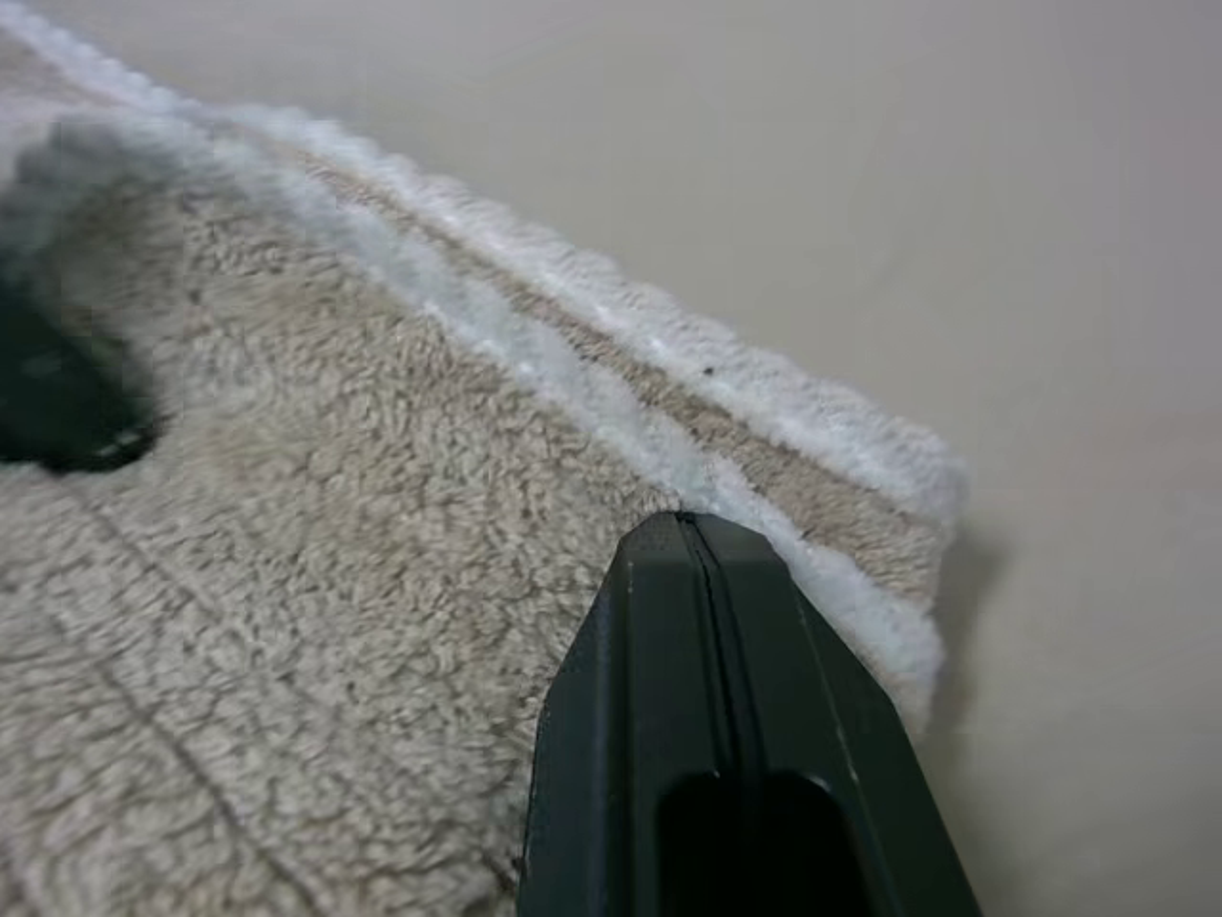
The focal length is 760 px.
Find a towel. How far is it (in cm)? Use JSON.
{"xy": [287, 635], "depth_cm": 7.9}
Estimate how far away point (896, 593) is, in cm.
9.2
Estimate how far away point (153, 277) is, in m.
0.103
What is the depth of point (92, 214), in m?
0.106
